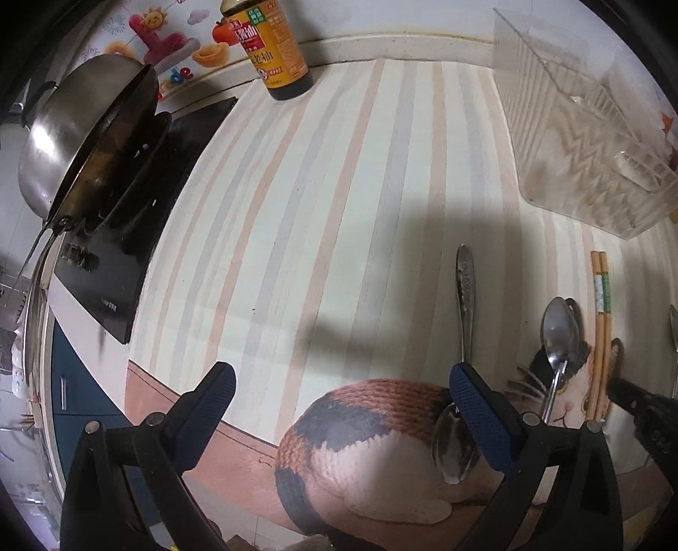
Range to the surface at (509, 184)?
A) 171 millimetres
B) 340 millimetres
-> A) 171 millimetres
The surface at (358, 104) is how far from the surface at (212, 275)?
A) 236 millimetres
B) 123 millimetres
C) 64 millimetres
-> A) 236 millimetres
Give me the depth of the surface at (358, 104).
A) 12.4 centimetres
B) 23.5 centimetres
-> B) 23.5 centimetres
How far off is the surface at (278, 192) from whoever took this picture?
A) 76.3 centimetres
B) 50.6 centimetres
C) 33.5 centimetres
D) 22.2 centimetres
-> D) 22.2 centimetres
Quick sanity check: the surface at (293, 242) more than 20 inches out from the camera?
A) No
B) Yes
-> A) No
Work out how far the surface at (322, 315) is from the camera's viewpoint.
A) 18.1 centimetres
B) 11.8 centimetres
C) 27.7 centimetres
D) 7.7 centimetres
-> A) 18.1 centimetres
